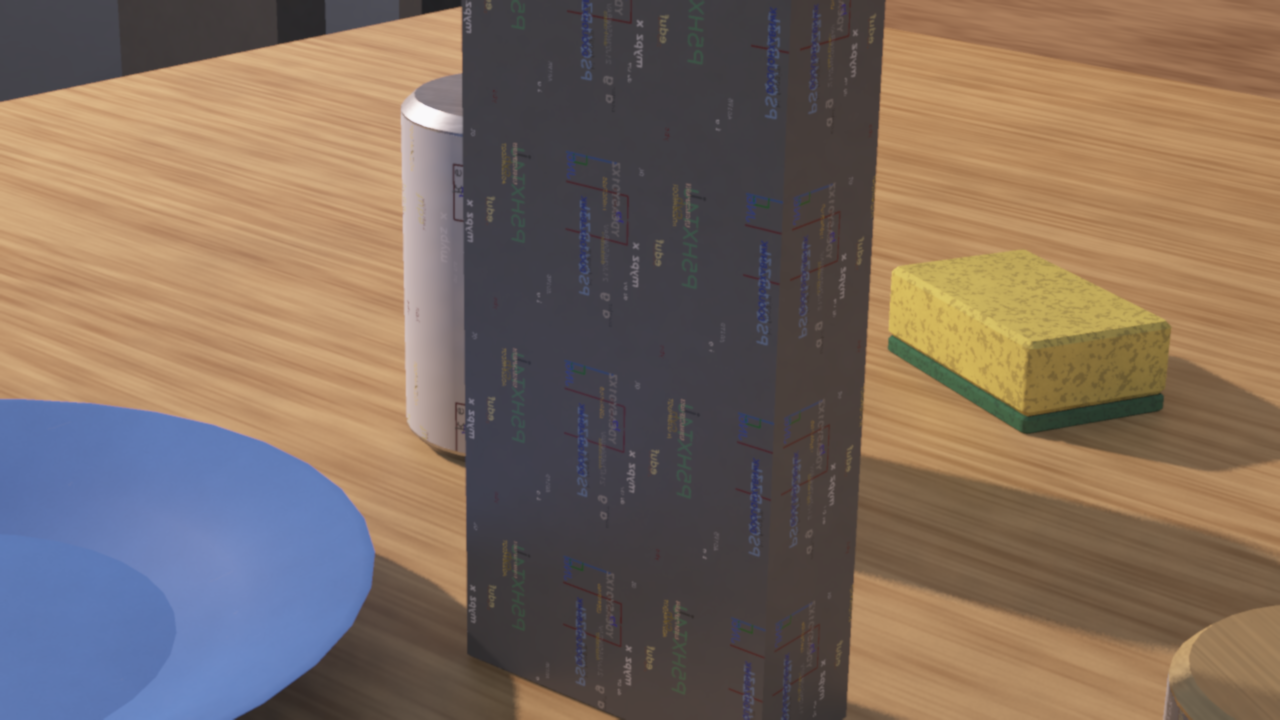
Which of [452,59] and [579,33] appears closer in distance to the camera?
[579,33]

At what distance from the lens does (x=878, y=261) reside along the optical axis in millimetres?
918

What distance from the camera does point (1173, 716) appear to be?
0.52 meters

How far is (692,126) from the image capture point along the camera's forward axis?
506 mm

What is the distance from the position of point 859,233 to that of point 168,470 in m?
0.24

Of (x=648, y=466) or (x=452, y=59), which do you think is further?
(x=452, y=59)

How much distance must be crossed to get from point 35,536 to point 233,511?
58mm

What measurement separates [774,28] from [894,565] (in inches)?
8.53

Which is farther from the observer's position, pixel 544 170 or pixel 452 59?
pixel 452 59

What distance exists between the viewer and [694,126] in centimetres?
50.6

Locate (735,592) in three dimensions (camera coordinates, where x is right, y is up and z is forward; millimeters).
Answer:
(22, -53, 534)

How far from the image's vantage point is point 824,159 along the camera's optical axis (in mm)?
505

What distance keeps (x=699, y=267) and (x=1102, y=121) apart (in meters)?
0.66

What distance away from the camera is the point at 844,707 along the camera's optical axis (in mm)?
570

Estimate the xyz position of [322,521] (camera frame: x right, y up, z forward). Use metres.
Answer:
(-0.085, -0.043, 0.625)

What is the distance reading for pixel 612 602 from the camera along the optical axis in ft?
1.84

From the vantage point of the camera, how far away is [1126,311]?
2.521 ft
